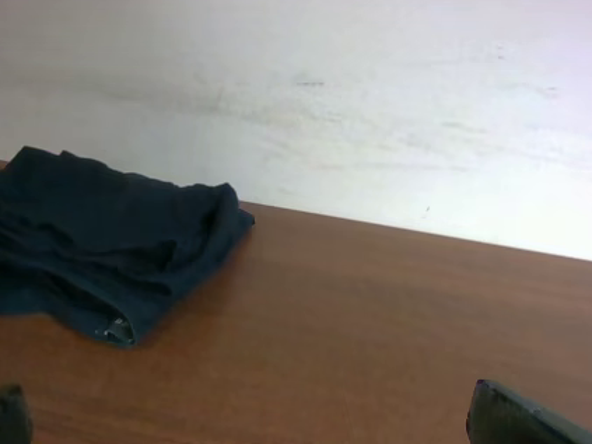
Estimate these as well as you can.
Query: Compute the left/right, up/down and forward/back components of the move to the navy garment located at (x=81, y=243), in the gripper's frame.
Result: 6.0 inches to the left, 4.0 inches down and 11.5 inches forward
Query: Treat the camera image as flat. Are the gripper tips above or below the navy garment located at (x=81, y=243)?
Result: below
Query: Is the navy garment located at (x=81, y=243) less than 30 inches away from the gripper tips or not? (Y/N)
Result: Y
